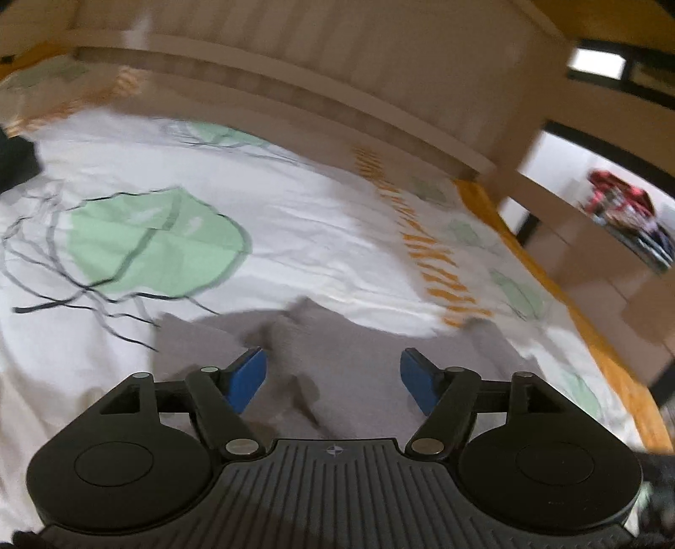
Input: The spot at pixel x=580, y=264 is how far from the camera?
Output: 0.733 m.
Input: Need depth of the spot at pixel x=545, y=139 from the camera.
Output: 0.946 m.
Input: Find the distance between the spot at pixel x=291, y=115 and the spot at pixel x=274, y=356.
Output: 0.934 m.
